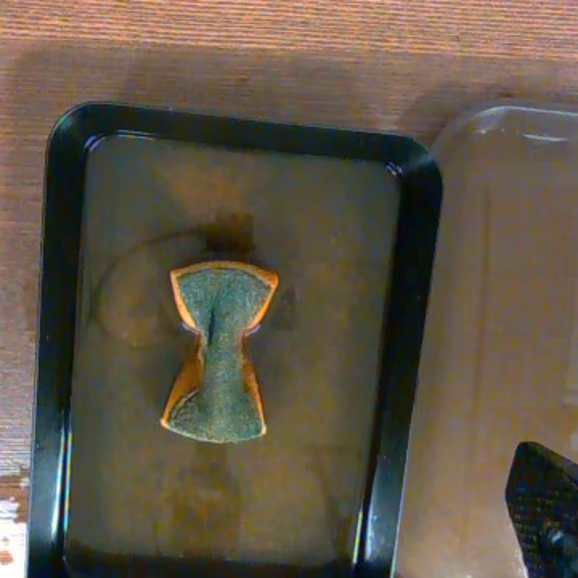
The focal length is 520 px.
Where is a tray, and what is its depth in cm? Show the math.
Position in the image: (334, 183)
Edge pixels: (39, 337), (418, 355)
Apparent size = sqrt((418 - 39)^2 + (355 - 337)^2) = 379 px
Actual size ≈ 19.9 cm
Distance from the camera = focal length * actual size / apparent size = 520 * 19.9 / 379 = 27.3 cm
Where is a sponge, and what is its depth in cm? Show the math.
Position in the image: (223, 289)
Edge pixels: (213, 442), (225, 262)
Apparent size = sqrt((225 - 213)^2 + (442 - 262)^2) = 180 px
Actual size ≈ 9.2 cm
Distance from the camera = focal length * actual size / apparent size = 520 * 9.2 / 180 = 26.6 cm
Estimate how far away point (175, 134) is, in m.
0.275
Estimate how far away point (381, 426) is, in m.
0.301
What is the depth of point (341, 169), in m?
0.286
